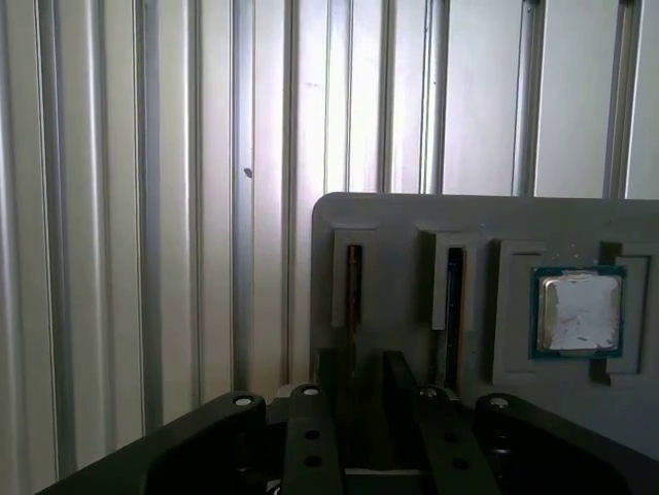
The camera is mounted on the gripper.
Question: is pixel column 142, row 61 closer than 4 in to the camera
Return JSON.
Answer: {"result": false}

Question: Depth estimate for the ribbed tabletop at column 154, row 205, please. (in inches) Return JSON.
Answer: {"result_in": 6.8}

Question: Please tell me whether pixel column 161, row 206 or pixel column 363, row 234 is farther from the camera. Return JSON.
Answer: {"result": "pixel column 161, row 206"}

Question: Need depth of the grey holder at column 402, row 217 from the camera. (in inches) Return JSON.
Answer: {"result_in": 6.4}

Question: how much further back is pixel column 353, row 390 compared to pixel column 244, row 434
(in inches) Return JSON.
Answer: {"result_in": 2.8}

Question: Under 20 in from the camera, pixel column 18, row 284? Return JSON.
Answer: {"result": true}

Question: What distance separates pixel column 51, row 54 from the camera, in inches? Return JSON.
Answer: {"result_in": 6.6}

Question: Let me check the distance from pixel column 244, row 434 to the ribbed tabletop at column 154, row 205. (in inches) Return JSON.
Answer: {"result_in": 4.3}

